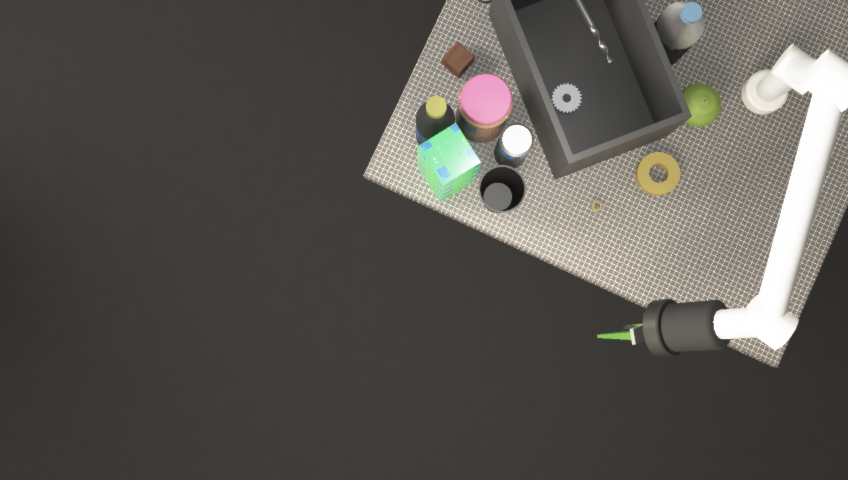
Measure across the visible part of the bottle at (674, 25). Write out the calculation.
True size ≈ 6.6 cm
Opposite edges: (662, 13), (693, 43)
Size in pixels = √((693 - 662)² + (43 - 13)²) = 43 px
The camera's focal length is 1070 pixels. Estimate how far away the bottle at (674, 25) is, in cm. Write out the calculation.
Depth = focal length × true size / size in pixels = 1070 × 6.6 / 43 = 164.2 cm
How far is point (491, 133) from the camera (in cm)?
169.2
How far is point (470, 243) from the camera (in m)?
2.511
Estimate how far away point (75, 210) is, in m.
2.514
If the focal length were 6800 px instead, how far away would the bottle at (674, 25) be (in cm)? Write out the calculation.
Depth = focal length × true size / size in pixels = 6800 × 6.6 / 43 = 1043.7 cm
